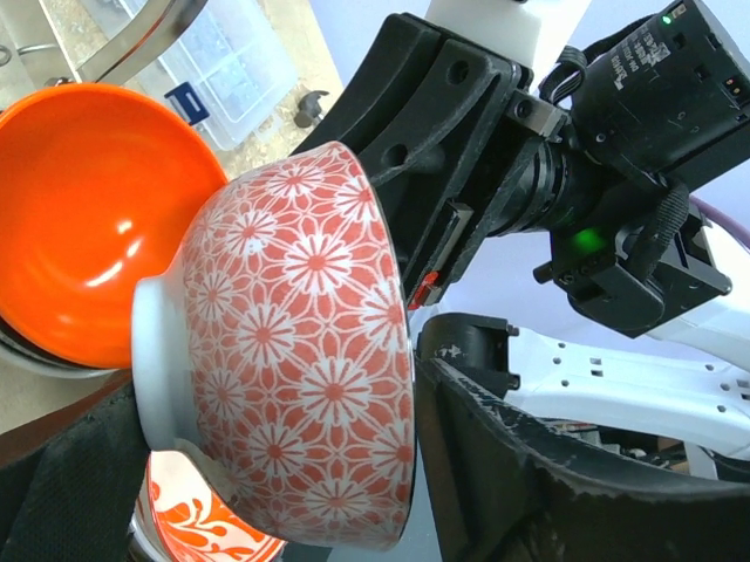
<question>what's the side-to-side gap from the fingers to the orange bowl at (91, 178)
Measure in centimeters.</question>
<answer>Left by 9.3 cm.</answer>
<question>Teleop check — nudging the hand 7 cm forward, would it still be short of the orange bowl at (91, 178)? (Y/N)</question>
<answer>Y.</answer>
